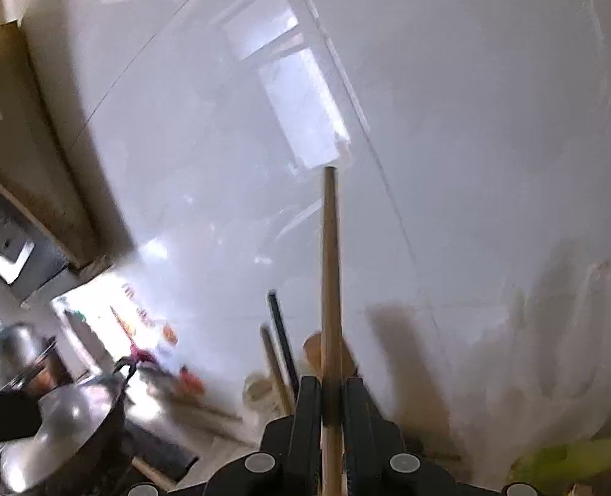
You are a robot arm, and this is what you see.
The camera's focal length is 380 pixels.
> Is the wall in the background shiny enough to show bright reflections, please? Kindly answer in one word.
Yes
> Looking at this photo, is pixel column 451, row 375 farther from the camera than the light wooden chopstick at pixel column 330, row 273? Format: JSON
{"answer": true}
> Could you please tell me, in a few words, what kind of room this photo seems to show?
A kitchen
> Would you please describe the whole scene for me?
A dark gripper holds a slender wooden stick upright in the middle of the view, in front of a glossy pale tiled wall. Behind it are a few more stick-like items, with metal cookware on the left and something yellow-green at the lower right. The picture is tilted and rather blurry in the background.
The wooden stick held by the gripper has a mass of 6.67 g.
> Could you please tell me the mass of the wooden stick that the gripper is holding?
The wooden stick held by the gripper has a mass of 6.67 g.
